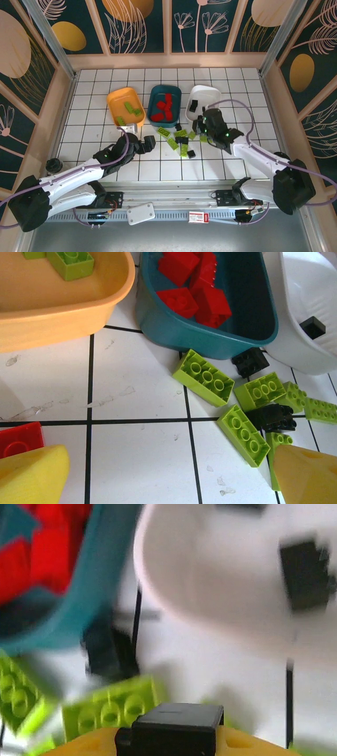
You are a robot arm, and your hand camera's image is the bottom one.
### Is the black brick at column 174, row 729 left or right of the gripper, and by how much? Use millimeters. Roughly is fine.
right by 2

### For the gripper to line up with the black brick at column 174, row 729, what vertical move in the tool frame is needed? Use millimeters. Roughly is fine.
up by 17

